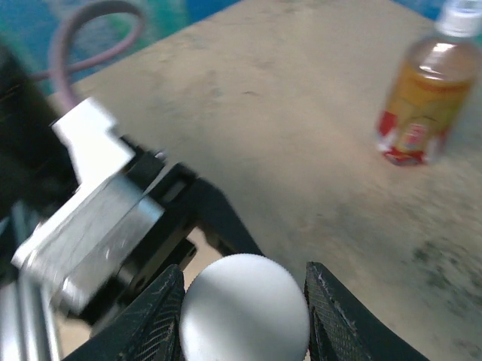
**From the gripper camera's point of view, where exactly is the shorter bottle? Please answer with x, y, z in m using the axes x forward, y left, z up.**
(0.251, -0.172, 0.097)

